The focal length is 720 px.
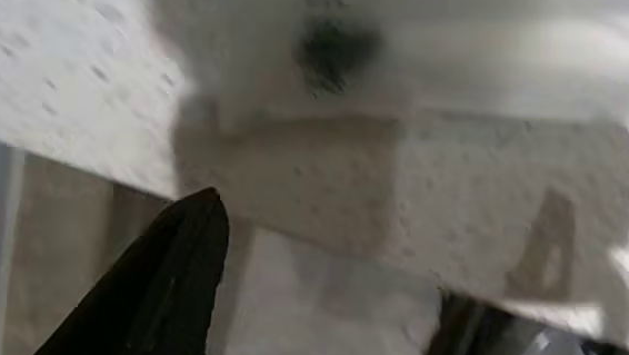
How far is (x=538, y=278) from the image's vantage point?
0.198 m

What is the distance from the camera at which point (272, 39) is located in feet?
0.635

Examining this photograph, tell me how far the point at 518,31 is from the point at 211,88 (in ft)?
0.265

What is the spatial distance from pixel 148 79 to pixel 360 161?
6.0 cm

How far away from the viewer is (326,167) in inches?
7.92

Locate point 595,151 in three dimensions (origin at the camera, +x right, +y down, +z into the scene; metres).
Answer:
(0.074, -0.007, 0.185)

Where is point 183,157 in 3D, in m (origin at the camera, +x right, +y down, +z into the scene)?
(-0.035, -0.005, 0.209)

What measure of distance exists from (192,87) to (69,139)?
40mm

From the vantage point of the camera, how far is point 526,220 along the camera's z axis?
19.4 centimetres

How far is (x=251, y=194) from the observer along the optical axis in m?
0.208

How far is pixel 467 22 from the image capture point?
182 millimetres

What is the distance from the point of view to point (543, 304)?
20.0cm

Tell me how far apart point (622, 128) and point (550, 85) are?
23 millimetres

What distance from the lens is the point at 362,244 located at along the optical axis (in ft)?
0.674

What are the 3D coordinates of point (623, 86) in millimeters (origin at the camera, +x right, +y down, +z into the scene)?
(77, -23, 176)

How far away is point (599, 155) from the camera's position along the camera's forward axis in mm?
185
